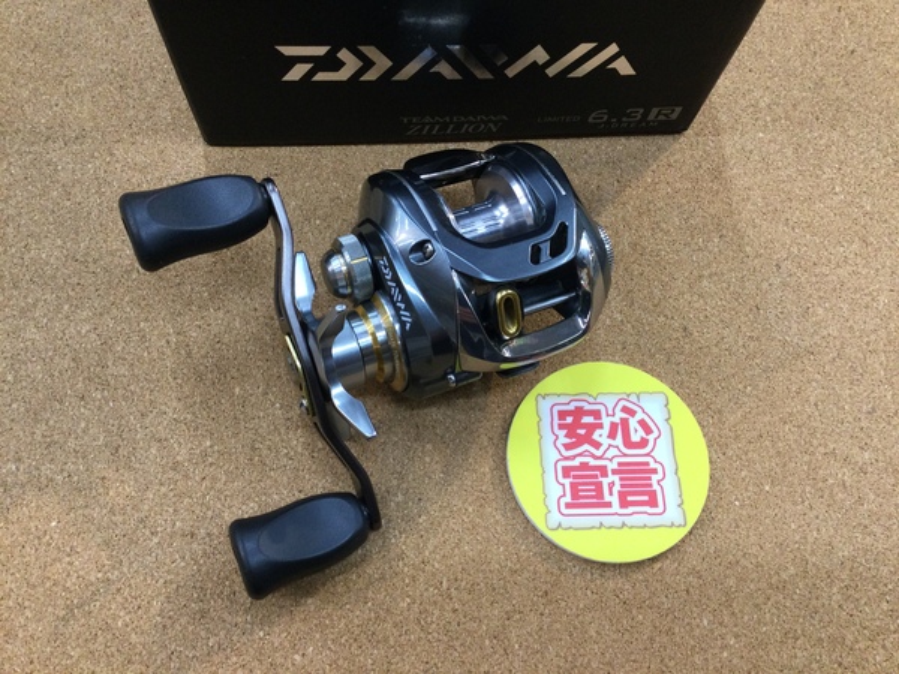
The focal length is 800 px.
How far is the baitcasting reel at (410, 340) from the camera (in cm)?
22.0
